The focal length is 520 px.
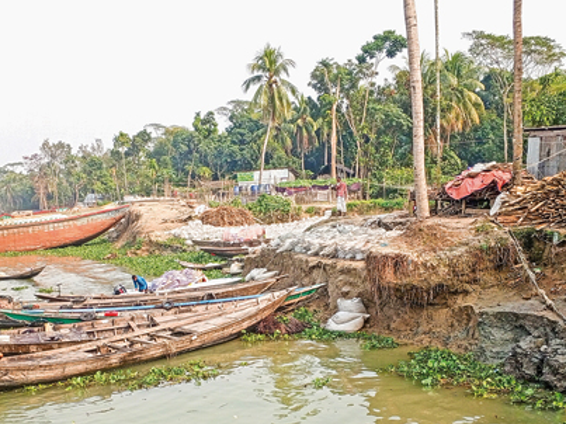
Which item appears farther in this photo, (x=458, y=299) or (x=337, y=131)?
(x=337, y=131)

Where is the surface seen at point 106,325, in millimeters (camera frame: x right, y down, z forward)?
(-4051, 2582, 11630)

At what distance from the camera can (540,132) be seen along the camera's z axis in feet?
49.9

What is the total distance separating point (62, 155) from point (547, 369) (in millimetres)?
71942

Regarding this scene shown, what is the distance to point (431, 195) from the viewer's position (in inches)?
669

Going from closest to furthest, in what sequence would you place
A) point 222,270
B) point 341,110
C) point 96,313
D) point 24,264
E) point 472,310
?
point 472,310 → point 96,313 → point 222,270 → point 24,264 → point 341,110

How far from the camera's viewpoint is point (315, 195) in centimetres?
3592

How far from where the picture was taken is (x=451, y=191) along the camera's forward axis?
15147mm

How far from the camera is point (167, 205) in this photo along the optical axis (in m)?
34.4

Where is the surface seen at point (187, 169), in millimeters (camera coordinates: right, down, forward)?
(-10467, -4672, 56223)

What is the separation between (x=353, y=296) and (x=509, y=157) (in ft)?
88.2

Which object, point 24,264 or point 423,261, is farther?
point 24,264

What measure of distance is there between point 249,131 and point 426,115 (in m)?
23.9

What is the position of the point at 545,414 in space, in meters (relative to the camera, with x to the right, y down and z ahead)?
(3.60, 2.79, 7.26)

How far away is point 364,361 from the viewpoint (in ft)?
32.9

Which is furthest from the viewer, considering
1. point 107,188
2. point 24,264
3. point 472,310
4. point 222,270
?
point 107,188

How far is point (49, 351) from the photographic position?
9.82 metres

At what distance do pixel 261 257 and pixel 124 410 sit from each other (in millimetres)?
9841

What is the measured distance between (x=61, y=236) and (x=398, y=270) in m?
28.6

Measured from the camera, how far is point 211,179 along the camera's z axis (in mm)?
54553

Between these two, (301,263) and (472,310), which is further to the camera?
(301,263)

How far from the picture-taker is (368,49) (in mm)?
38805

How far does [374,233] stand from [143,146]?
4999 cm
